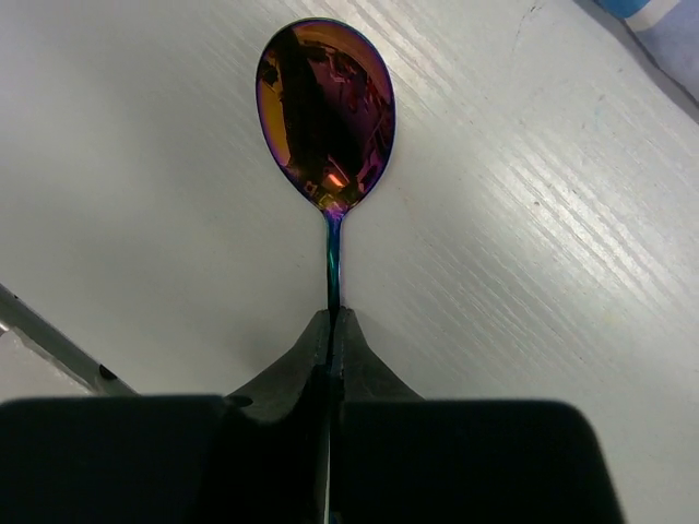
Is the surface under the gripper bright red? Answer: No, it's whitish grey.
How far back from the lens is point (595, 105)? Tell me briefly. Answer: Somewhere near 12.3 cm.
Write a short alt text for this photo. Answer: A shiny, rainbow-coloured spoon lies on a pale surface with its handle between dark gripper jaws.
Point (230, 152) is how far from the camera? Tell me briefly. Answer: 13.4 cm from the camera.
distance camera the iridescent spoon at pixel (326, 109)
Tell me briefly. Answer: About 12.0 cm.
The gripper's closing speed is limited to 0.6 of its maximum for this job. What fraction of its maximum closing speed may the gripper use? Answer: The gripper may use up to 0.6 of its maximum closing speed.
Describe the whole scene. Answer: A glossy spoon with purple, orange and blue-green tones lies on a pale, streaked surface, its handle running down between two dark gripper jaws. Part of a blue and white item that looks like fabric shows in the top right corner. A grey edge with dark spots is at the lower left.
